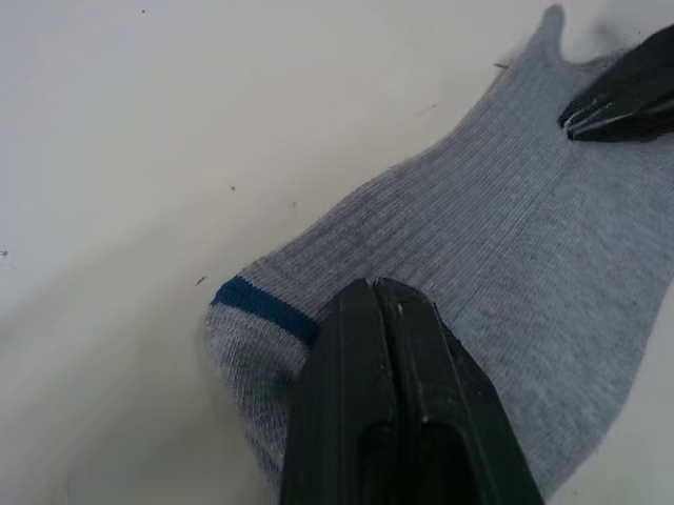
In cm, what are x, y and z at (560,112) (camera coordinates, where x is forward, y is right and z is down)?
(14.4, 7.8, -4.9)

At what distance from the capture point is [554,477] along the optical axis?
0.085 m

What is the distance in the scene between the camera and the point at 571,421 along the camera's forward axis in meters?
0.092

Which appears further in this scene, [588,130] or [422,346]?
[588,130]

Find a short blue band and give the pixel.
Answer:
[263, 306]

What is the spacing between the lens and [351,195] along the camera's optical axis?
0.107 meters

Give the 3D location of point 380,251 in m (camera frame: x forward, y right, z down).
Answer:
(0.100, 0.011, 0.000)

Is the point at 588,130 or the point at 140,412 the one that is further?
the point at 588,130

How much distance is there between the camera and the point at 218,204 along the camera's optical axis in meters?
0.118

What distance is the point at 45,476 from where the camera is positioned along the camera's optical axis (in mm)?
85

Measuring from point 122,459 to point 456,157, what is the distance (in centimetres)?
11.2

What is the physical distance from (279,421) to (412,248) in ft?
0.165

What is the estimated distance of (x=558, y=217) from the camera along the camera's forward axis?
12.0cm

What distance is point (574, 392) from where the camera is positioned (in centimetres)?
9.5

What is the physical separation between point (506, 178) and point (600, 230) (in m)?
0.033

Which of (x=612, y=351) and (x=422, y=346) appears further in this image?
(x=612, y=351)

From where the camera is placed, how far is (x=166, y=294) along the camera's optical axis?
10.4 centimetres

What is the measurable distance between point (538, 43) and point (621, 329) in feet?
0.360
